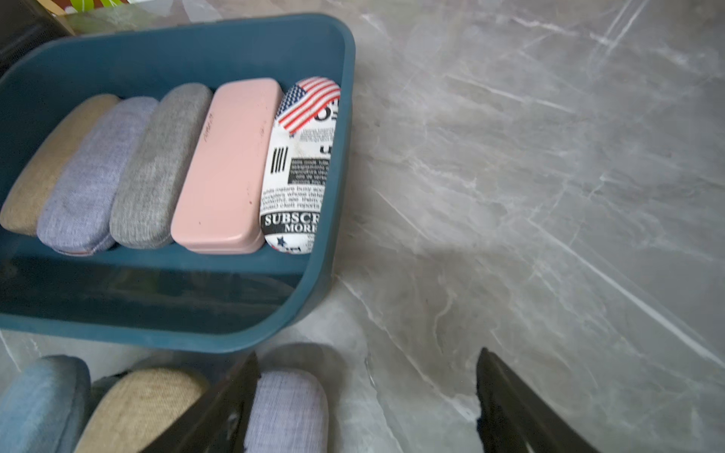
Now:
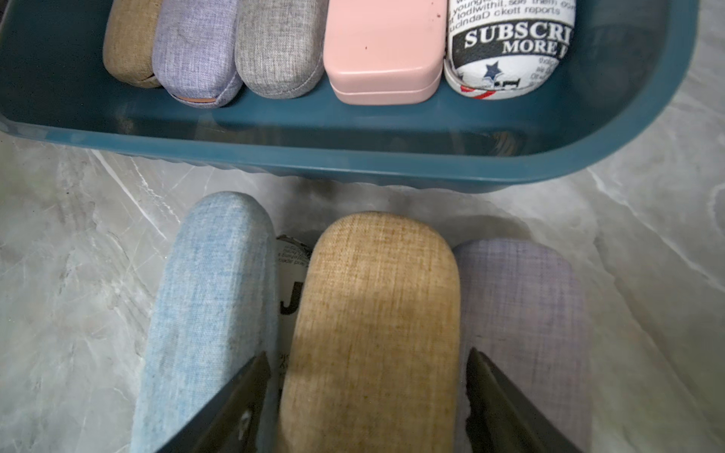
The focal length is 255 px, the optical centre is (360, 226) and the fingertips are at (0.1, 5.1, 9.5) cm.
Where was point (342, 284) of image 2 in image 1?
[103, 439]
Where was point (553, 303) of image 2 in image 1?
[294, 428]
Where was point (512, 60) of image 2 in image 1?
[291, 236]
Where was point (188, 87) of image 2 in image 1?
[64, 245]
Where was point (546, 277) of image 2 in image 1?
[294, 405]
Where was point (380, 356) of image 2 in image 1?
out of view
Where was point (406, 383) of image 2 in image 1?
out of view
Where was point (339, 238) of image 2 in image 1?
[116, 395]
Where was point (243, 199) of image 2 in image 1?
[57, 376]
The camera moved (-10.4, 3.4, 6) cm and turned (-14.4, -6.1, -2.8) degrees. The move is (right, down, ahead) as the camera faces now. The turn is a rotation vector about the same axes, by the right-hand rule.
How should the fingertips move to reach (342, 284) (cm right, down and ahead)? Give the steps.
In image 1: (103, 439)
Lens distortion: small
Without the rotation = (103, 439) rotated by (14.4, 6.1, 2.8) degrees = (176, 326)
Disparity in x = 176 - 342 = -166 px
Pixels from centre = 176 - 360 = -184 px
Depth = (focal length * move right - pixels from centre * move ahead) / disparity = (255 * (-10.4) - (-184) * 6) / (-166) = (-2652 - (-1104)) / (-166) = -1548 / (-166) = 9.3 cm
Right of the camera = (x - centre x) * depth / focal length = (342 - 360) * 9.3 / 255 = -0.7 cm
Down from the camera = (y - centre y) * depth / focal length = (284 - 226) * 9.3 / 255 = 2.1 cm
Offset = (right, down, depth) - fingertips = (-0.7, 2.1, 9.3) - (0.1, 5.1, 9.5) = (-0.8, -3.0, -0.2) cm
Is that point where the fingertips would close? no
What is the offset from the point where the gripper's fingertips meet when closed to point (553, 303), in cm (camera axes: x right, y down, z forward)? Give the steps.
In image 1: (294, 428)
Lens distortion: small
Without the rotation = (294, 428) rotated by (14.4, 6.1, 2.8) degrees = (323, 334)
Disparity in x = 323 - 553 = -230 px
Pixels from centre = 323 - 360 = -37 px
Depth = (focal length * move right - pixels from centre * move ahead) / disparity = (255 * (-10.4) - (-37) * 6) / (-230) = (-2652 - (-222)) / (-230) = -2430 / (-230) = 10.6 cm
Right of the camera: about 8.0 cm
Down from the camera: about 3.0 cm
Offset = (right, down, depth) - fingertips = (8.0, 3.0, 10.6) - (0.1, 5.1, 9.5) = (7.9, -2.1, 1.1) cm
Is that point where the fingertips would close? no
